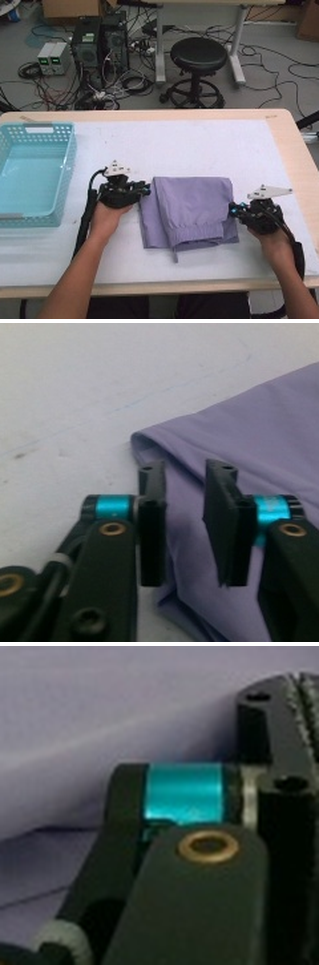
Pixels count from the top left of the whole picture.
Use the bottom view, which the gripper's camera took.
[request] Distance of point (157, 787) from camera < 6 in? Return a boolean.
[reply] True
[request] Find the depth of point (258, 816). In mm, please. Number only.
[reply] 83
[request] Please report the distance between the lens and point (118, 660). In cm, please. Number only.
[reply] 11.3
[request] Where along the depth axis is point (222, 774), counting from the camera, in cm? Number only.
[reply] 8.8
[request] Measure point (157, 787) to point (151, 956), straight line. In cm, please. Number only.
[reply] 3.1
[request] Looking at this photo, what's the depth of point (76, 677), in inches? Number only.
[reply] 4.4
